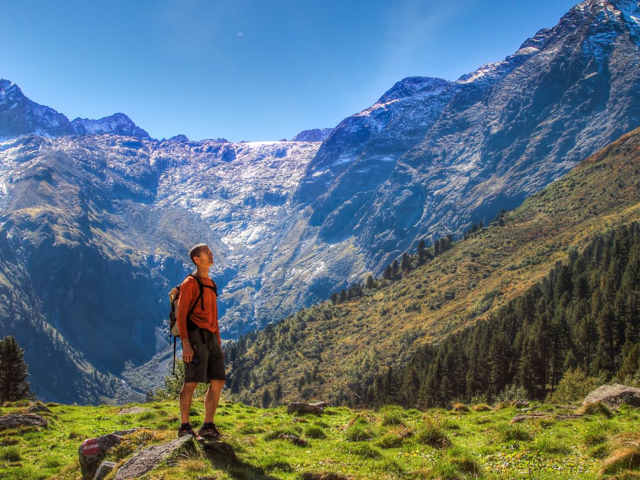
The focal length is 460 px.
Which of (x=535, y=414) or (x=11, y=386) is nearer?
(x=535, y=414)

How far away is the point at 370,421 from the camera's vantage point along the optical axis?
1633cm

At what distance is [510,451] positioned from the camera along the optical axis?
1093 cm

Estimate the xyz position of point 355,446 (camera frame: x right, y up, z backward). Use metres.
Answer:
(0.95, -5.48, -12.20)

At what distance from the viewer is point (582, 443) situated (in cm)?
1079

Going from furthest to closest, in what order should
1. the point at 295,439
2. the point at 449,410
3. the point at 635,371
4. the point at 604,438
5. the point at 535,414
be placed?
the point at 635,371 → the point at 449,410 → the point at 535,414 → the point at 295,439 → the point at 604,438

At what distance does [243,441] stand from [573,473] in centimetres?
862

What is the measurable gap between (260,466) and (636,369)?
58021 millimetres

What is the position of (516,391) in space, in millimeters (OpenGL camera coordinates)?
(31665, -24392, -73072)

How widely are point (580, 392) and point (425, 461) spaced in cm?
5358

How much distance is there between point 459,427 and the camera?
1484 cm

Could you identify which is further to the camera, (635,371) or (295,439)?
(635,371)

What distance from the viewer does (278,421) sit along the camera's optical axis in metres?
18.4

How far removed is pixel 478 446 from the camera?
12088 millimetres

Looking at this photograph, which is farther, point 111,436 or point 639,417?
point 639,417

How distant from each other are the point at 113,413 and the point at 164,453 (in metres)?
14.2

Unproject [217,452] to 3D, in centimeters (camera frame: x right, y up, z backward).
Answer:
(-240, -497, -1091)

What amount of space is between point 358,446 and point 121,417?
42.3 feet

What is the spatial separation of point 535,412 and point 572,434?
5.61m

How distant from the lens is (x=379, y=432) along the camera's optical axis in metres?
13.7

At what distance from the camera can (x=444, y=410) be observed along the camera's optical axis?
22.1m

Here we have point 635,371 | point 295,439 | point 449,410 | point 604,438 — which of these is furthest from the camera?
point 635,371

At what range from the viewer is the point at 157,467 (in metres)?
10.1
